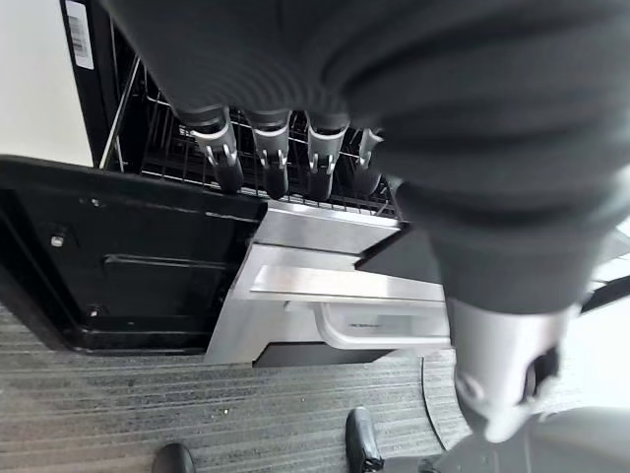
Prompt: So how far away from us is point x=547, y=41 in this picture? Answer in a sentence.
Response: The distance from the camera to point x=547, y=41 is 0.04 metres.

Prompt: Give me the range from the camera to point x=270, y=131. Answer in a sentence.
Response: The camera is separated from point x=270, y=131 by 0.14 metres.

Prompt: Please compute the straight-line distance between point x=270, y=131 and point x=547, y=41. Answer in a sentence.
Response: The actual distance between point x=270, y=131 and point x=547, y=41 is close to 0.11 metres.

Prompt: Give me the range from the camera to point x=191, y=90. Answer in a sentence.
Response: The depth at point x=191, y=90 is 0.08 metres.

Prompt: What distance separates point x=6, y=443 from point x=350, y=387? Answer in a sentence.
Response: Point x=6, y=443 and point x=350, y=387 sit about 0.65 metres from each other.

